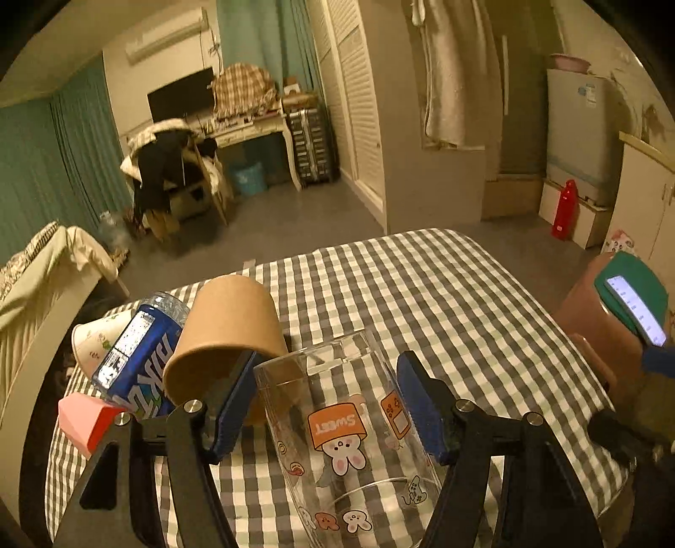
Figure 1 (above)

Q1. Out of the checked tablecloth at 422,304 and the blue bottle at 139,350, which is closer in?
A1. The blue bottle

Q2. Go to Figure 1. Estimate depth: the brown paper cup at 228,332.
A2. About 12.5 centimetres

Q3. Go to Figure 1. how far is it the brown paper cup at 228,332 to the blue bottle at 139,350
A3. About 9.6 centimetres

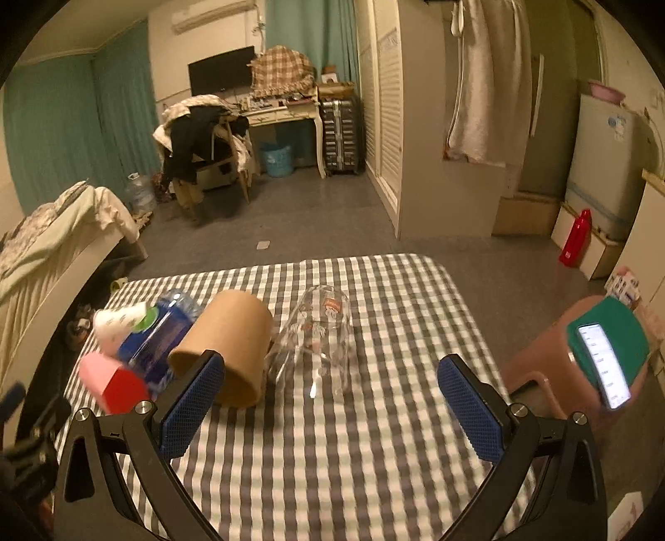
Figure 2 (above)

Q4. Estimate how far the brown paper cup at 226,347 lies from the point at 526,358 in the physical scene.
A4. About 50.7 centimetres

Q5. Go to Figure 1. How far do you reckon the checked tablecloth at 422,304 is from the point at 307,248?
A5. About 118.9 centimetres

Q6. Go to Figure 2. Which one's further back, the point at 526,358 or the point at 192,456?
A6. The point at 526,358

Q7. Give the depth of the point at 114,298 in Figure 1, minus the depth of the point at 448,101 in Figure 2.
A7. 42.8 centimetres

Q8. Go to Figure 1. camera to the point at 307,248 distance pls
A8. About 138.5 centimetres

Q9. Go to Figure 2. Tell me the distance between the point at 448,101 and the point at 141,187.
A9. About 271.4 centimetres

